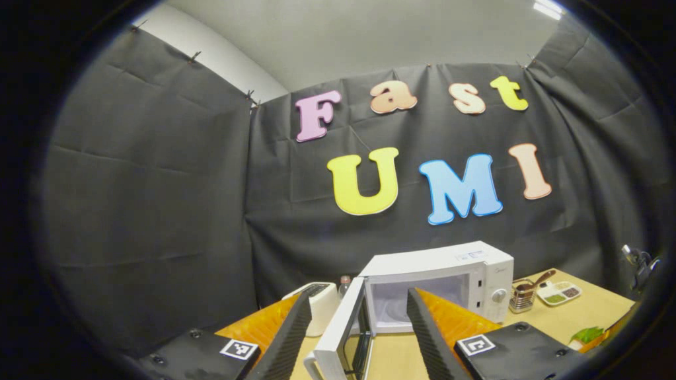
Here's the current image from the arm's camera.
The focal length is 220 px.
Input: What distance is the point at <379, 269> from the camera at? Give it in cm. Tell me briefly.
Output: Measured from the camera, the point at <379, 269> is 56.5 centimeters away.
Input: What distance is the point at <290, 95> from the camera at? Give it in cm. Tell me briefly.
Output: Measured from the camera, the point at <290, 95> is 133.7 centimeters away.
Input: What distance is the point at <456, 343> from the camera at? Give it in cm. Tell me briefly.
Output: Measured from the camera, the point at <456, 343> is 5.8 centimeters away.
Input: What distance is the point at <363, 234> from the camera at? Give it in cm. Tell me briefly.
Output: Measured from the camera, the point at <363, 234> is 91.1 centimeters away.
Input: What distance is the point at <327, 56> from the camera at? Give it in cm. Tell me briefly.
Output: Measured from the camera, the point at <327, 56> is 224.8 centimeters away.
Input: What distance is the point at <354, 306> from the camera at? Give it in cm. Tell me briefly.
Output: Measured from the camera, the point at <354, 306> is 35.0 centimeters away.
